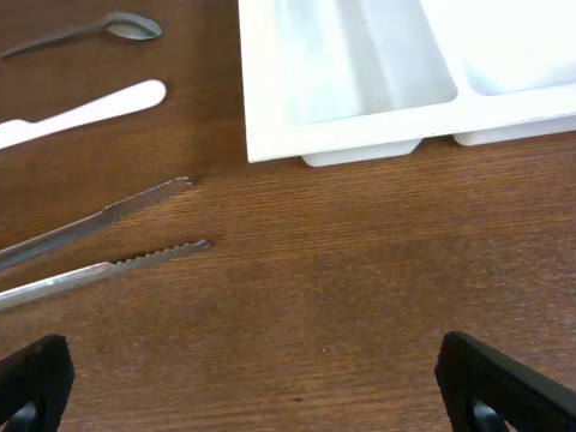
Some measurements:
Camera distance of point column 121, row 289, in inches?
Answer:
7.5
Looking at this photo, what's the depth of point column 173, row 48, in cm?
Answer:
27.1
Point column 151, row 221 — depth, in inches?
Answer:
8.2
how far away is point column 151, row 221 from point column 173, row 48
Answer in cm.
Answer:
13.8
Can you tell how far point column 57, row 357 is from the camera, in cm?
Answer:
8.5
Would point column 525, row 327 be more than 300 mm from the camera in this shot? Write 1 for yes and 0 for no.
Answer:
0
